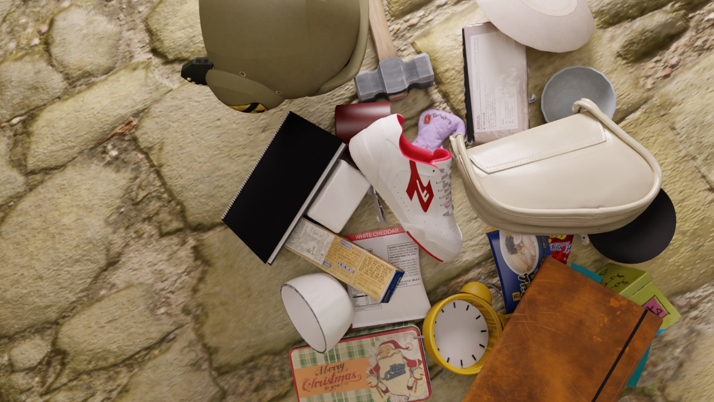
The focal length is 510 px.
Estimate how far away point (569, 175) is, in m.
0.64
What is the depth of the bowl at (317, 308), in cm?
75.1
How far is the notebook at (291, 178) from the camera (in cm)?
77.4
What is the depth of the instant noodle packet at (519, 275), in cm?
74.2
